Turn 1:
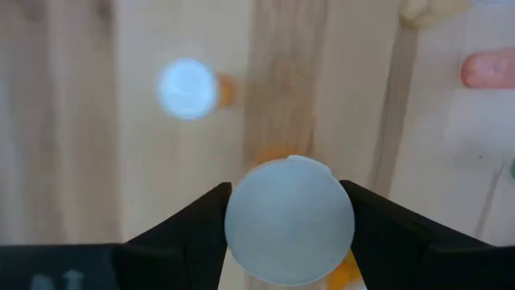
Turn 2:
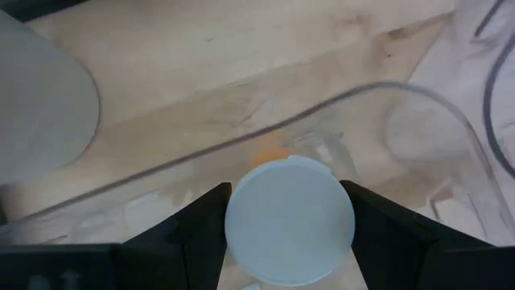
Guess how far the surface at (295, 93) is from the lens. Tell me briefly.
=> The surface at (295, 93) sits about 19.5cm away.
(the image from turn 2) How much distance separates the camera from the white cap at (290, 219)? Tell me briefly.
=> Somewhere near 8.4cm.
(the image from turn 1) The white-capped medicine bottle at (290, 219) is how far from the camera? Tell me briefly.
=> The depth is 8.6cm.
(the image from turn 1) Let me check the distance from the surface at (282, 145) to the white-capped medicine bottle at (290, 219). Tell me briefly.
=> It comes to 9.8cm.
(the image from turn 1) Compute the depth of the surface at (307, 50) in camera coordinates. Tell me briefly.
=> It's 16.7cm away.
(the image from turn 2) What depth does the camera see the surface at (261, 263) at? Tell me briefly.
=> Maybe 8.5cm.
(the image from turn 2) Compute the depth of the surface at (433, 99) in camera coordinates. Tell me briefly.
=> 19.3cm.
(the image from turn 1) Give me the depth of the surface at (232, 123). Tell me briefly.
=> 17.9cm, roughly.
